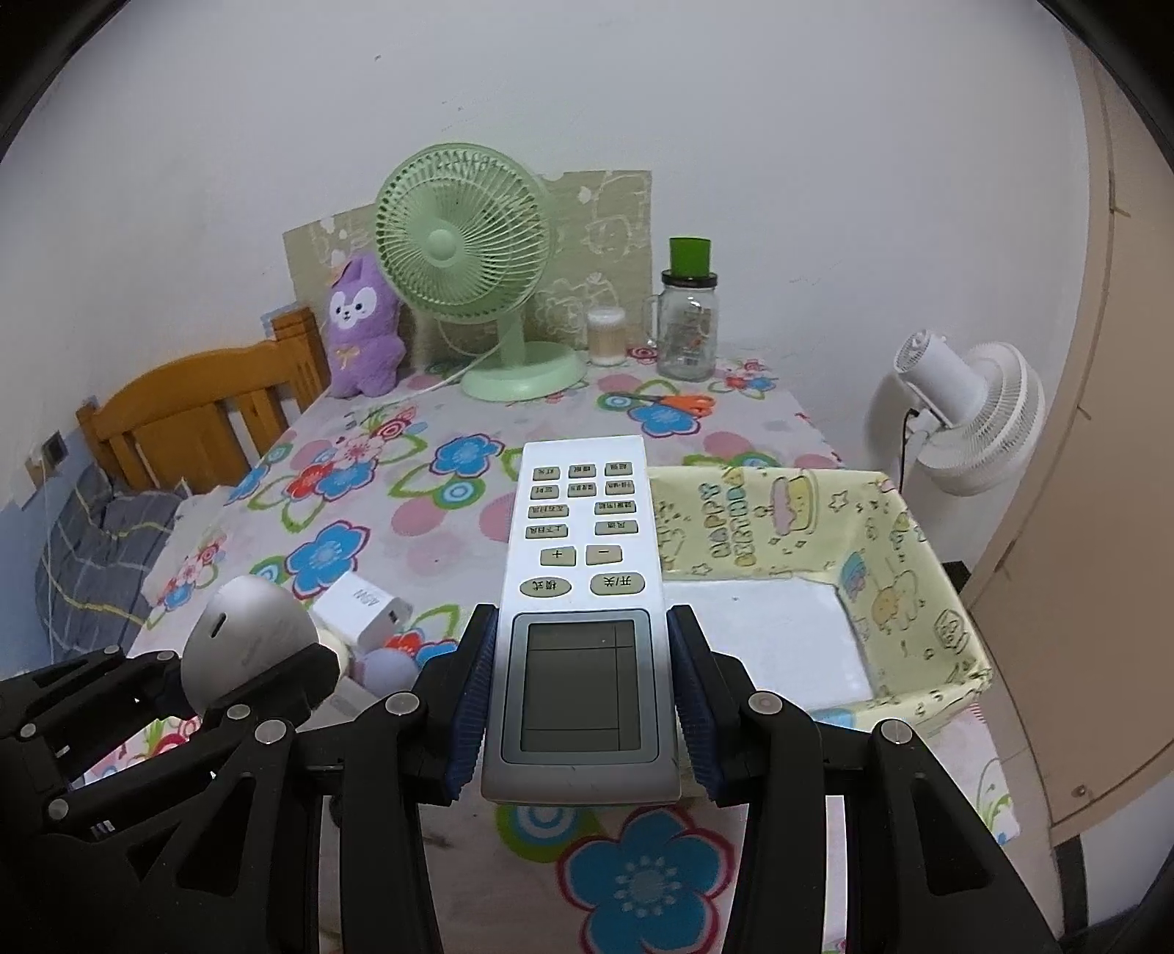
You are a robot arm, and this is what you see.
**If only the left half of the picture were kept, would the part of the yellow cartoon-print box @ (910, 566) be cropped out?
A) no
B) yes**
B

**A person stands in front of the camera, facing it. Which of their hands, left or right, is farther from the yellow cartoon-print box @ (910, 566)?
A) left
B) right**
B

